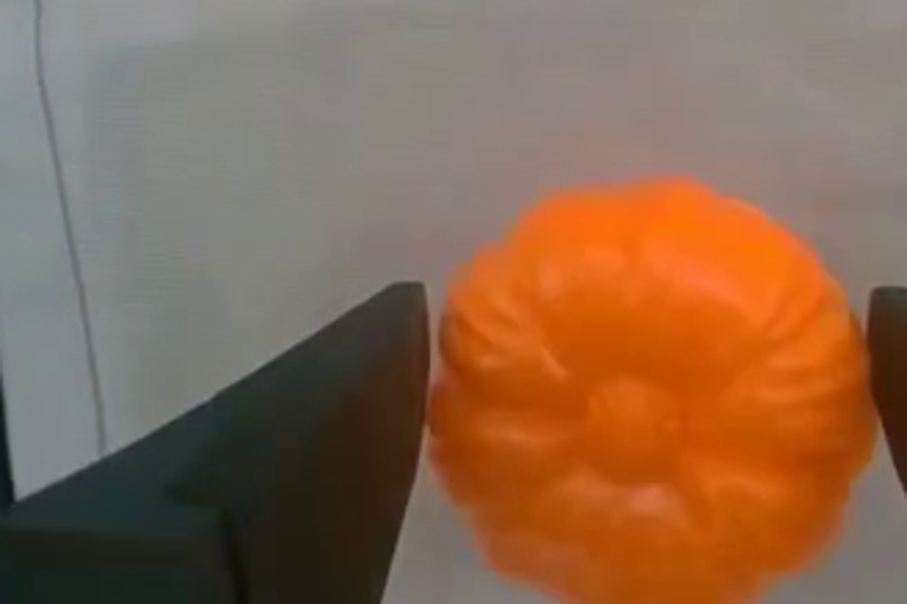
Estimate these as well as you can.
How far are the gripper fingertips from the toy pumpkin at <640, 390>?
The gap between the jaw tips and the toy pumpkin at <640, 390> is about 1.5 centimetres.
